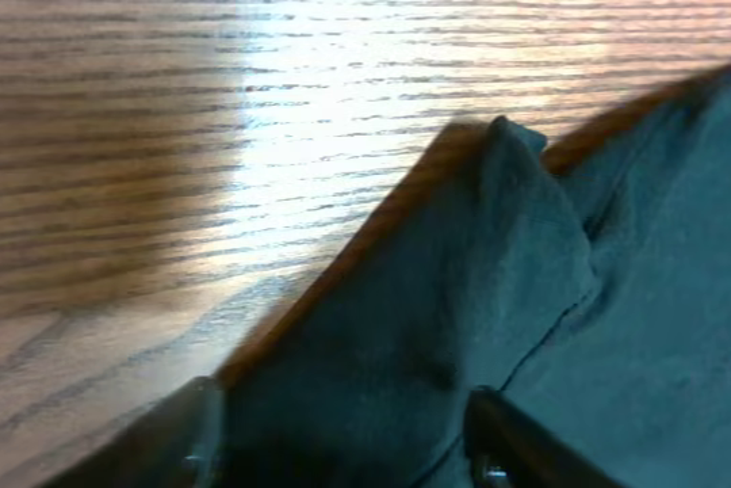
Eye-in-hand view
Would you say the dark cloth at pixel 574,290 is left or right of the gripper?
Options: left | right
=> right
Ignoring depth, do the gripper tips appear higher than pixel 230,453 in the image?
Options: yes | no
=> yes
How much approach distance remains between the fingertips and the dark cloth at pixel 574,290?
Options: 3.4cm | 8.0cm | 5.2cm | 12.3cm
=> 5.2cm
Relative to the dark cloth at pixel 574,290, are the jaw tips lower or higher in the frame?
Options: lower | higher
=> lower
